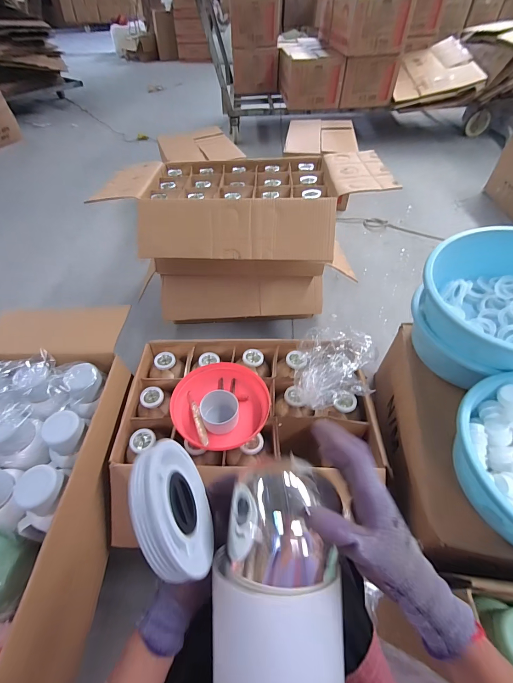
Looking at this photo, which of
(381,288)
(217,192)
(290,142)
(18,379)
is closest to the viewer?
(18,379)

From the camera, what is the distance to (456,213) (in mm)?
1965

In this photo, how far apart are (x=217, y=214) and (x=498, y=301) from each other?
75.7cm

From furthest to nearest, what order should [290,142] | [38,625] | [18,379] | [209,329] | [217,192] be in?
[290,142], [209,329], [217,192], [18,379], [38,625]

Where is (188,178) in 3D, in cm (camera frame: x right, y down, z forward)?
(-24.2, -56.5, 109.7)

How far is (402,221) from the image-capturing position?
6.052 feet

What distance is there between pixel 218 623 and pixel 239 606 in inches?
1.24

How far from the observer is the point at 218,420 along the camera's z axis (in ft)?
2.412

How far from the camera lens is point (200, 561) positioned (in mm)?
283

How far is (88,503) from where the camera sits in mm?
604

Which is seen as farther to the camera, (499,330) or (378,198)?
(378,198)

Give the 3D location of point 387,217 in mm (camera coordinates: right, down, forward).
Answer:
(740, -706, 1877)

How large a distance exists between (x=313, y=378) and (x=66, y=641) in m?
0.686

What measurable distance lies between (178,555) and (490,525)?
0.599 meters

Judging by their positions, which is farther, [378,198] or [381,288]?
[378,198]

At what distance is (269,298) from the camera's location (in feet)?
3.713

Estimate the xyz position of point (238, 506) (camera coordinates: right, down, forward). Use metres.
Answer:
(-0.020, 0.169, 0.310)

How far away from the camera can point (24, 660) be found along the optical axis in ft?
1.420

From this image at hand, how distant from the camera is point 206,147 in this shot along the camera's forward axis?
181.9 centimetres

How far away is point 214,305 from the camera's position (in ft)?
3.683

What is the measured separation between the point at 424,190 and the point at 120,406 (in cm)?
239.0

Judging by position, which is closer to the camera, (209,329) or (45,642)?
(45,642)

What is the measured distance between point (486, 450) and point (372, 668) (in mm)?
449
